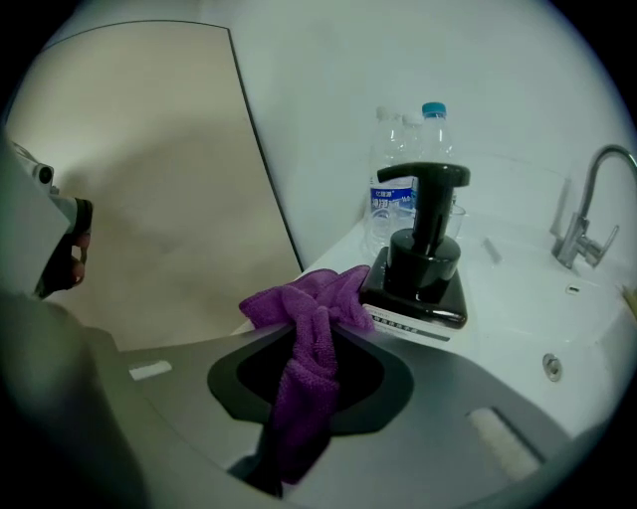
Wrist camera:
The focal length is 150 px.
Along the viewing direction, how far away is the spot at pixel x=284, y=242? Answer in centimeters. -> 55.2 cm, roughly.
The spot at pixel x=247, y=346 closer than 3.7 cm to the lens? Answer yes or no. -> No.
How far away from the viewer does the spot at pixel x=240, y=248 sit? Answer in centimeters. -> It's 43.7 cm away.
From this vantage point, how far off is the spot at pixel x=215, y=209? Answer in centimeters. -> 37.8 cm or so.
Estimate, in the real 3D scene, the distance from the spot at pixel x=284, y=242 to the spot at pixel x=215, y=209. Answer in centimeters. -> Close to 25.9 cm.
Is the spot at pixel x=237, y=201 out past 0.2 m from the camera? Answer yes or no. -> Yes.
